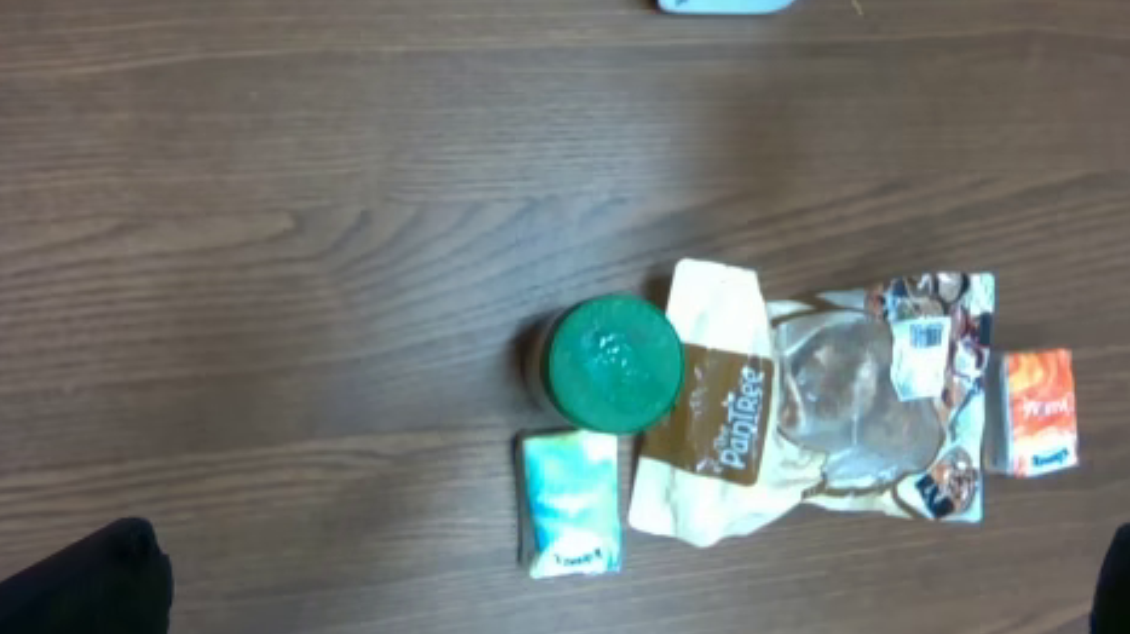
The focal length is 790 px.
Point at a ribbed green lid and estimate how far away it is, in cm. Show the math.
Position in the image: (618, 352)
Edges: (545, 364), (681, 364)
Span in the image = 681 - 545 = 136 px
Actual span ≈ 6.5 cm
Distance = focal length * actual span / span in the image = 790 * 6.5 / 136 = 37.8 cm
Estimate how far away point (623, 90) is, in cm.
47.3
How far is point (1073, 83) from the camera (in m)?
0.547
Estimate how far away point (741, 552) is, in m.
0.463
